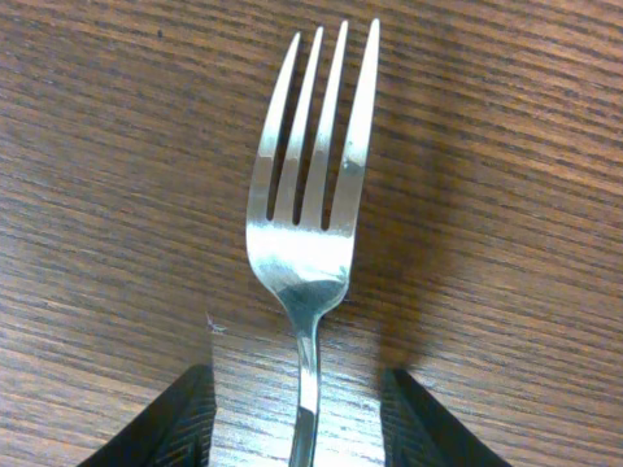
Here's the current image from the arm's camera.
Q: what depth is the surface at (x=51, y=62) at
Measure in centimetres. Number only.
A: 8.4
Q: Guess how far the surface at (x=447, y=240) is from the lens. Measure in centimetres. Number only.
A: 9.6
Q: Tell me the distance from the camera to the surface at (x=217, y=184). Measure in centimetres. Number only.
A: 9.0
